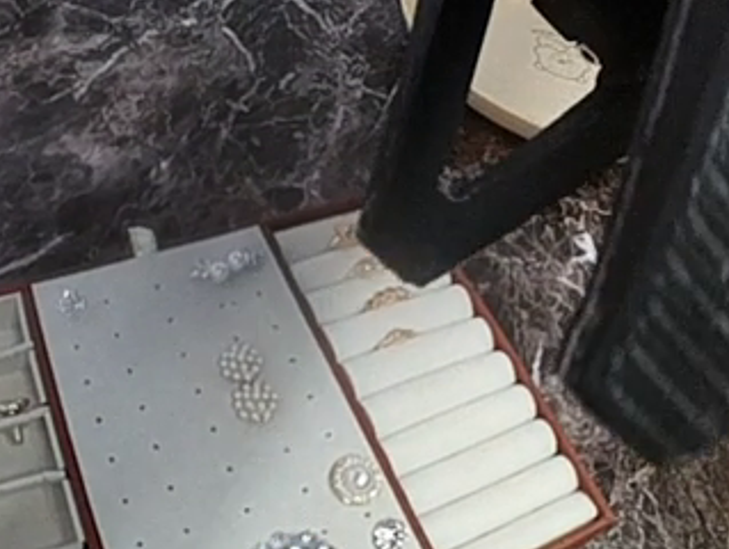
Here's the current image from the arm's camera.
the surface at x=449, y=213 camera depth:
5 inches
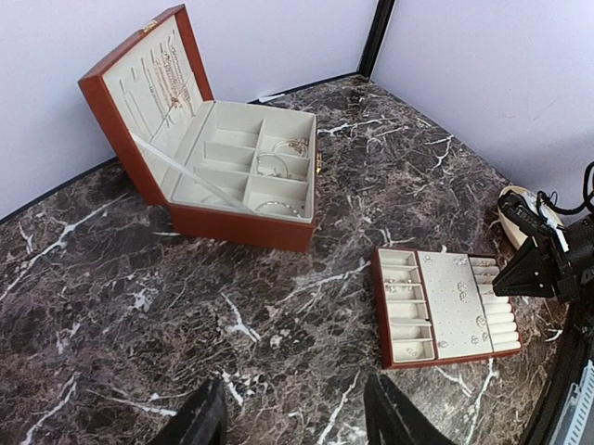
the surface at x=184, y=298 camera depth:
14 inches
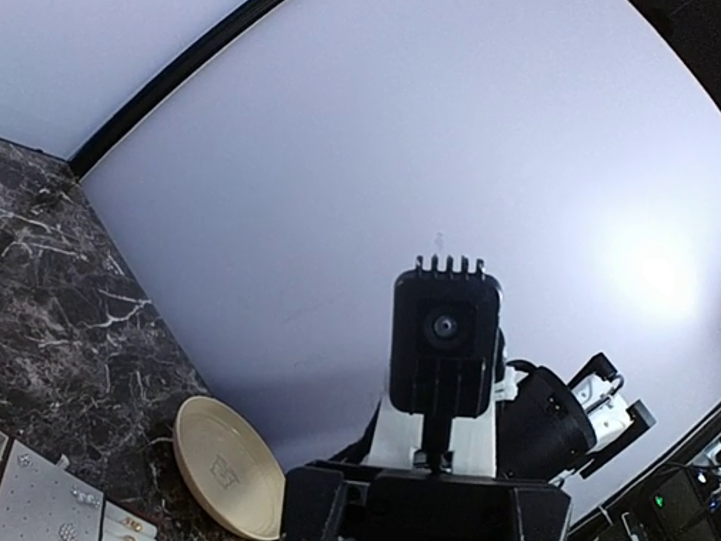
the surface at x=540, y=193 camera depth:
27 inches
